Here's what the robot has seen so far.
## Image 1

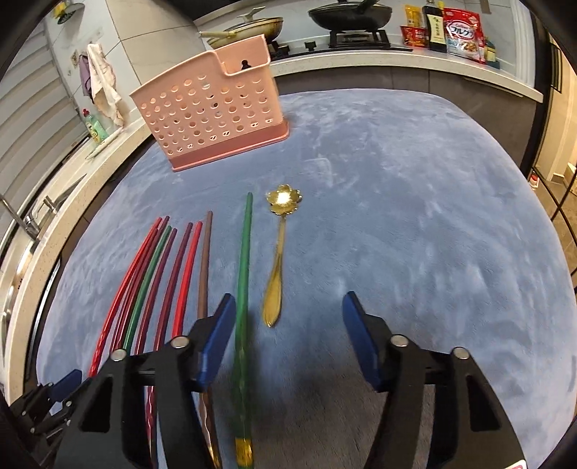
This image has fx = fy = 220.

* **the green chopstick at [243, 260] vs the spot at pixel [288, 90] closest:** the green chopstick at [243, 260]
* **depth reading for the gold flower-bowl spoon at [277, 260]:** 16.1 cm
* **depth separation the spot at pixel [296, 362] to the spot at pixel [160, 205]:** 13.3 cm
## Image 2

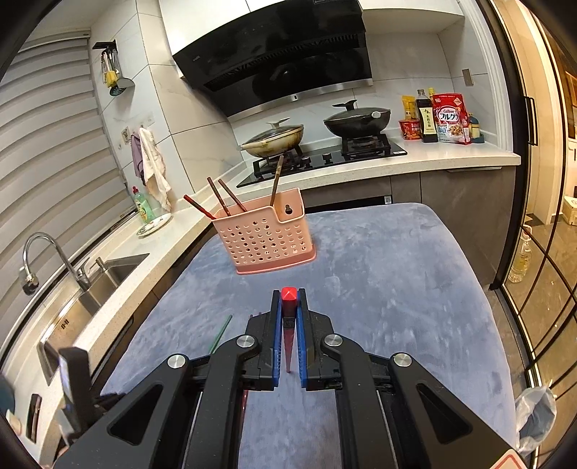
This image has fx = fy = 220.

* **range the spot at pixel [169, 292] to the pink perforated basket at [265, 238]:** 31.4 cm
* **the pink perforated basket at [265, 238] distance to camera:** 44.7 cm
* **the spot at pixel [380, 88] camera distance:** 97.6 cm
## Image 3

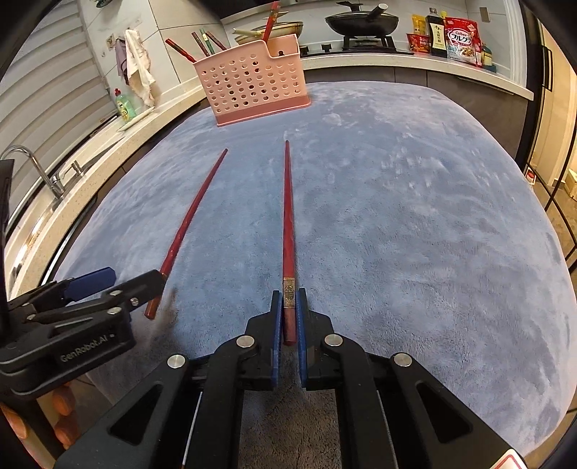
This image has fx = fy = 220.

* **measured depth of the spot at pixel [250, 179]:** 22.8 cm
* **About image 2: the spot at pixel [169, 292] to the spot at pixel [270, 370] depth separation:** 45.7 cm
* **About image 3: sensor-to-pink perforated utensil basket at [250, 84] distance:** 31.2 cm
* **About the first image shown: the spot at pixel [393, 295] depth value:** 12.6 cm
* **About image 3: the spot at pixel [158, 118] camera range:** 48.6 cm
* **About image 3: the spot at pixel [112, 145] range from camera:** 50.0 cm
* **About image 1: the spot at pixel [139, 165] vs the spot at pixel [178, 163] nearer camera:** the spot at pixel [178, 163]
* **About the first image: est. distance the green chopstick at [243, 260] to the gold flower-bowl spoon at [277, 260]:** 2.6 cm
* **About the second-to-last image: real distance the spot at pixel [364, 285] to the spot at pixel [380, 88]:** 119.3 cm
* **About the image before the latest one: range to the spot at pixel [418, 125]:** 89.4 cm
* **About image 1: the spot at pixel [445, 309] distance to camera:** 11.0 cm
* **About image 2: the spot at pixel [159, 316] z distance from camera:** 44.5 cm
